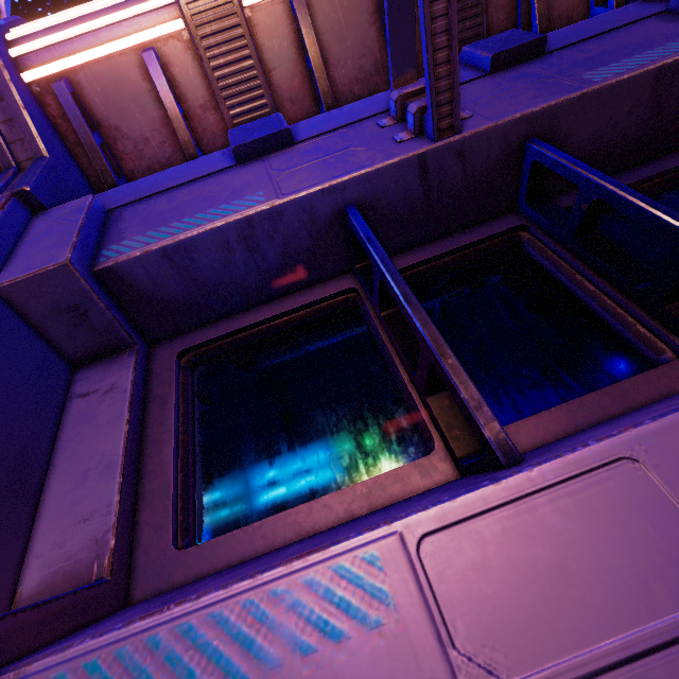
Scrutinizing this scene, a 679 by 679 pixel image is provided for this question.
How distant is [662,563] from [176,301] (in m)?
2.27

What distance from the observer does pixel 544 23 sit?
2.71m

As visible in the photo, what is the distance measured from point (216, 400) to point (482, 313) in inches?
66.1

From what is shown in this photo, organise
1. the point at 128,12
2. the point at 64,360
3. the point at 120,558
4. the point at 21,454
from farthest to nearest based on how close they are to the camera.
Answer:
the point at 128,12 → the point at 64,360 → the point at 21,454 → the point at 120,558

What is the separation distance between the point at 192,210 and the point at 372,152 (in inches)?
44.9

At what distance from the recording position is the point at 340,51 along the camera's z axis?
273cm

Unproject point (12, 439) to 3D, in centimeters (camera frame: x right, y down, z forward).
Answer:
(-147, 45, 153)

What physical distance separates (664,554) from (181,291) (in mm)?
2238

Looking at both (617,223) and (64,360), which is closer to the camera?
(64,360)

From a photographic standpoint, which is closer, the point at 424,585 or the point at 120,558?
the point at 424,585

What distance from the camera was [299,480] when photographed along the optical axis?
1660 mm

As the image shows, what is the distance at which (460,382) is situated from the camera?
1175 millimetres

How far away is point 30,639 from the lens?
3.19 ft

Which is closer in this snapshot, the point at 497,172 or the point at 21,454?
the point at 21,454

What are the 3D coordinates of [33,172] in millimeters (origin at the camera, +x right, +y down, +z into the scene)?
(-1981, -1081, 2197)

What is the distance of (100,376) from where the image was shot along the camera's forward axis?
76.9 inches

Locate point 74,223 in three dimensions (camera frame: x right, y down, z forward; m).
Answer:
(-1.53, -0.67, 1.97)

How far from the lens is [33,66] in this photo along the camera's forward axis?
2422 mm

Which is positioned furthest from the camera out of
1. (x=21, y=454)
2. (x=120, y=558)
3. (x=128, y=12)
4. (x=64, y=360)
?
(x=128, y=12)

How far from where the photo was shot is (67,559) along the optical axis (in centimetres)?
136

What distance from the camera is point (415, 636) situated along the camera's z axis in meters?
0.71

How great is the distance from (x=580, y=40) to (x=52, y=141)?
3848 millimetres

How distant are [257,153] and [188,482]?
81.5 inches
